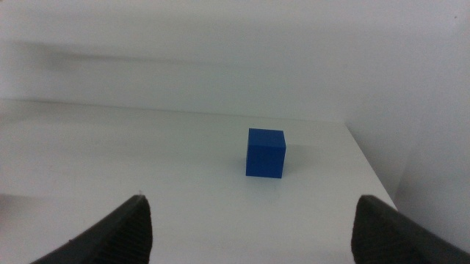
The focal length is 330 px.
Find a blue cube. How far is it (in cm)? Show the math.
Pixel: (266, 153)
Endpoints: (264, 176), (268, 129)
Size in pixels = √((268 - 264)² + (176 - 129)²) = 47 px
True size ≈ 6.6 cm
Depth = focal length × true size / size in pixels = 330 × 6.6 / 47 = 46.3 cm
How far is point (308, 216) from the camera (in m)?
0.405
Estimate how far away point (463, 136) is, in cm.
52.9
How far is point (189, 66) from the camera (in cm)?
61.6
